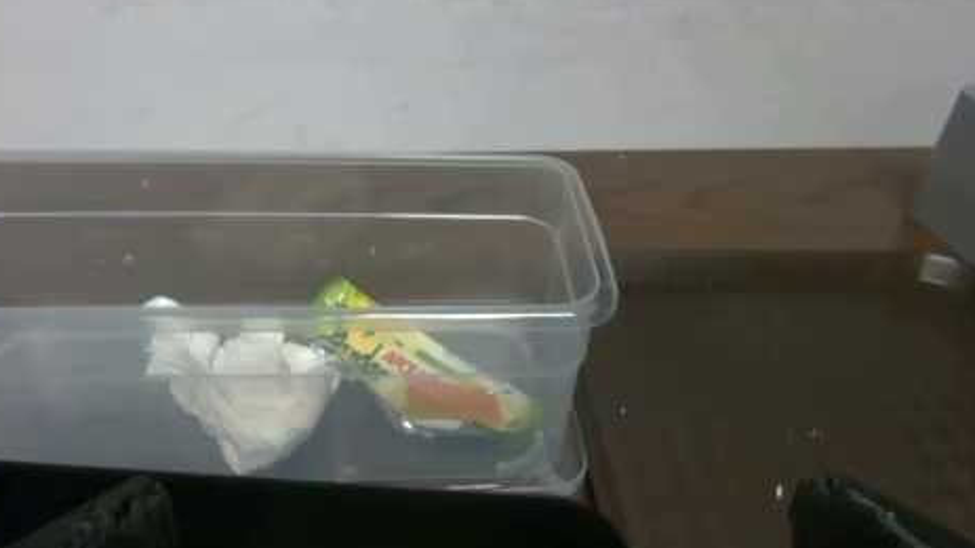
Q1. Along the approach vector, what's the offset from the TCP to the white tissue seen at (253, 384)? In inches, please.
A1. 5.6 in.

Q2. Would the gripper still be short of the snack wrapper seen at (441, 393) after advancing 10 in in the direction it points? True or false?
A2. False.

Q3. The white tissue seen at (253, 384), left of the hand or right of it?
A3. Left.

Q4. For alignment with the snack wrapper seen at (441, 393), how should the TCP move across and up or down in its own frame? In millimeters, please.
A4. 15 mm to the left; 88 mm down.

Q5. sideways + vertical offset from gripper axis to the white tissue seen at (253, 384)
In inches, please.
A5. 3.4 in to the left; 3.2 in down.

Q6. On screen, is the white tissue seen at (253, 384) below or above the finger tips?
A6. Above.

